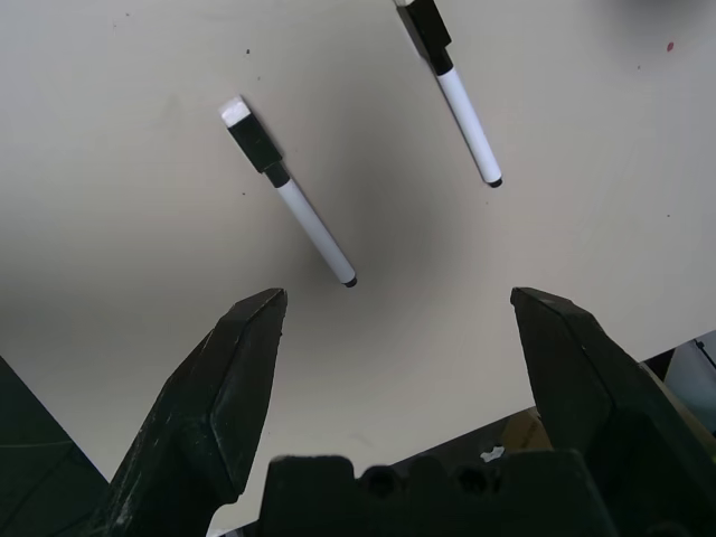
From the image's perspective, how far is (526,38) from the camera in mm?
196

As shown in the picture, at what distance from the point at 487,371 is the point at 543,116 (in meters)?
0.174

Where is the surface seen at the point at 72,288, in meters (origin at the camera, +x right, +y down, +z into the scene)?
(-0.121, 0.008, 0.188)

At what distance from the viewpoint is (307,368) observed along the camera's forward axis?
0.836ft

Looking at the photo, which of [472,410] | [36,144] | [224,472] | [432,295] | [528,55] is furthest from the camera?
[472,410]

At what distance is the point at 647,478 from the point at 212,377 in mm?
78

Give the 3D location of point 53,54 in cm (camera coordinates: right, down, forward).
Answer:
(-10.1, -7.2, 14.7)

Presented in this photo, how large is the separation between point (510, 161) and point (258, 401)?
18.4 cm

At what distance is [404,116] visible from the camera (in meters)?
0.198

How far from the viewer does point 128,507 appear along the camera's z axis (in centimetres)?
6.1

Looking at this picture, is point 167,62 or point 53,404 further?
point 53,404

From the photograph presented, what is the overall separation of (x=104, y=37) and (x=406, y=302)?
0.184m

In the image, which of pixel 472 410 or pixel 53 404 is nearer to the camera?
pixel 53 404

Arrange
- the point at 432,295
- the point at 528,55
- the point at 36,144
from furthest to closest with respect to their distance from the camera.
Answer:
the point at 432,295 > the point at 528,55 > the point at 36,144

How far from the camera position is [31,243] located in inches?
6.84

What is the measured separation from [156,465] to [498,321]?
0.254 m

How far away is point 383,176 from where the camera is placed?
20.8 centimetres

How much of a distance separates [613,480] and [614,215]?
0.763 ft

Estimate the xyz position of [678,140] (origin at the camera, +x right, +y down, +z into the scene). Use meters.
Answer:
(0.191, -0.075, 0.256)

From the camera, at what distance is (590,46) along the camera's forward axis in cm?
20.8

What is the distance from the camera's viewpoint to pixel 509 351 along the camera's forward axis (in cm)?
30.7

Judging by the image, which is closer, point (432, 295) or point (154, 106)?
point (154, 106)

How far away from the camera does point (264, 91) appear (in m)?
0.174
